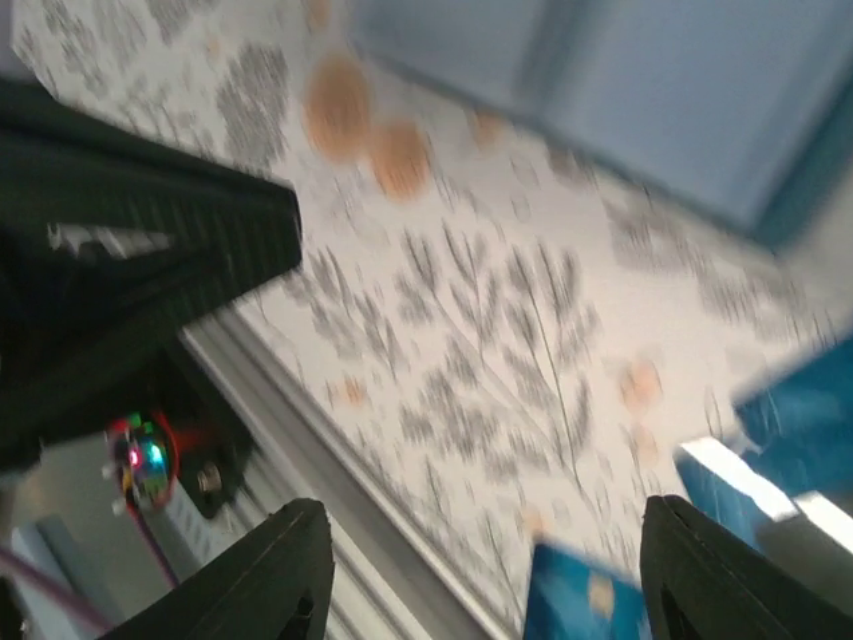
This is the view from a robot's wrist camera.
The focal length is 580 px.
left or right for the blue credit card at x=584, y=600 Right, judging by the image.
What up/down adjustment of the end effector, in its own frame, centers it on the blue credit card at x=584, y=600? Shift 9.8 centimetres down.
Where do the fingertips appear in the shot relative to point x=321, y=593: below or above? In the shot, the fingertips are above point x=321, y=593.
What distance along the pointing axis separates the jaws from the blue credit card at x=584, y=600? The blue credit card at x=584, y=600 is 6.6 centimetres ahead.
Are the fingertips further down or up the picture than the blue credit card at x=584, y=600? The fingertips are further up in the picture.
